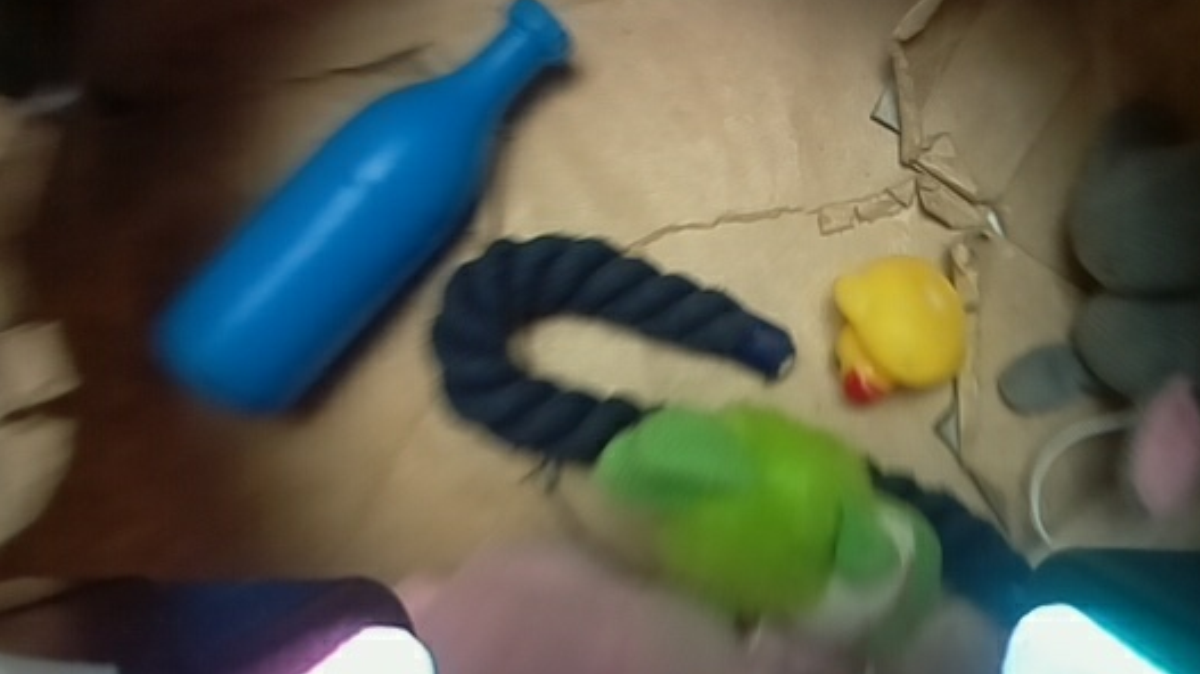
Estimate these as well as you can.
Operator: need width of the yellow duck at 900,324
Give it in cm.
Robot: 3.0 cm.
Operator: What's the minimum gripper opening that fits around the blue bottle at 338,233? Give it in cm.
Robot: 3.4 cm.
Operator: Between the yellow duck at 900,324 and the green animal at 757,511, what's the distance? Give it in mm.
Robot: 58 mm.
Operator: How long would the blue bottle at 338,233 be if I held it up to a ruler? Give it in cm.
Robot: 11.9 cm.
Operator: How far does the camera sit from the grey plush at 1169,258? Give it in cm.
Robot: 15.3 cm.
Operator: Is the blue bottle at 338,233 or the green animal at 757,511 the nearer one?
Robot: The green animal.
